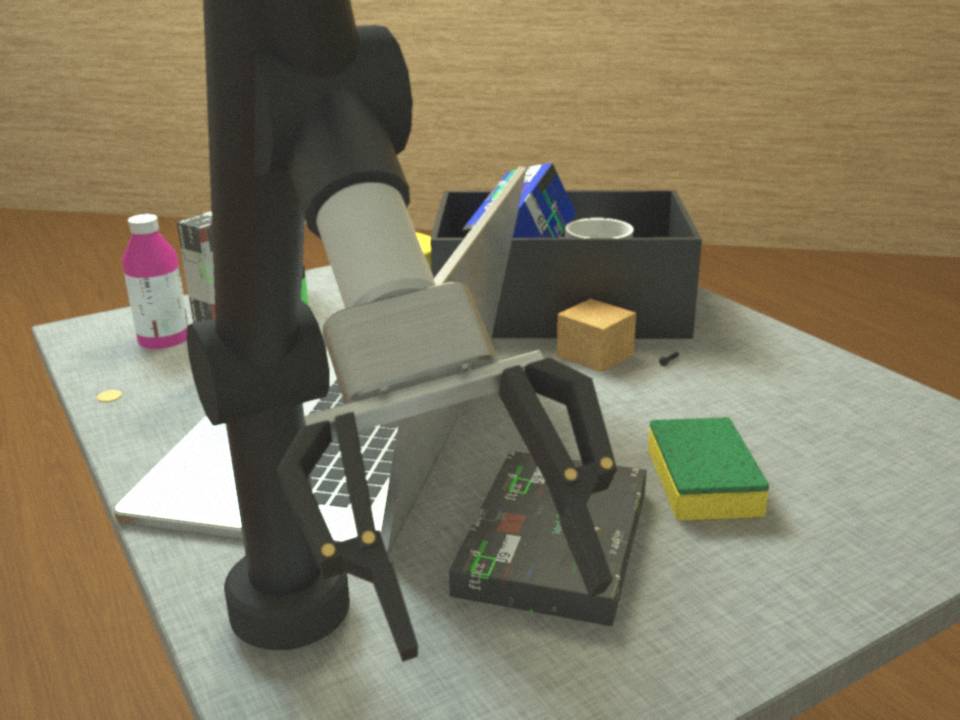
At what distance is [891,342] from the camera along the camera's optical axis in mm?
2837

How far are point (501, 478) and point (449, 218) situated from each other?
1.768ft

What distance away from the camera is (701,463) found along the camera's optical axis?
2.583ft

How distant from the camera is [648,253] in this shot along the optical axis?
1045 mm

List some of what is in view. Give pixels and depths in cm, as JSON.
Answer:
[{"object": "bottle", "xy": [154, 286], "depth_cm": 105.4}]

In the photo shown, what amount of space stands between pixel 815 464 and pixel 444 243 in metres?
0.46

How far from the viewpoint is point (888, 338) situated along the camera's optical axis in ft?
9.39

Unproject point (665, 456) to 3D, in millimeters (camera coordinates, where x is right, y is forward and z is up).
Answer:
(157, 799, -82)

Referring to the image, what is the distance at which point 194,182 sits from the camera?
4.02 meters

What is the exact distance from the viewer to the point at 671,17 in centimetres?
334.8

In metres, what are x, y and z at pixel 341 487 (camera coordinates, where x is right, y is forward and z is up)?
(-0.117, 0.797, -0.108)

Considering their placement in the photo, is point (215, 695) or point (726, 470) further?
point (726, 470)

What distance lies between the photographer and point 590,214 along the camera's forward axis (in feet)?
4.03

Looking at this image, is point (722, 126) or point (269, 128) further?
point (722, 126)

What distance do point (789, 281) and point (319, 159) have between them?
311.4 centimetres

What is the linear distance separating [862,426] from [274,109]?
2.252 ft

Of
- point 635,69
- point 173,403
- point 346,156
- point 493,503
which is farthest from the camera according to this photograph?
point 635,69

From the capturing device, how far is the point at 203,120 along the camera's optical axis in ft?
12.76
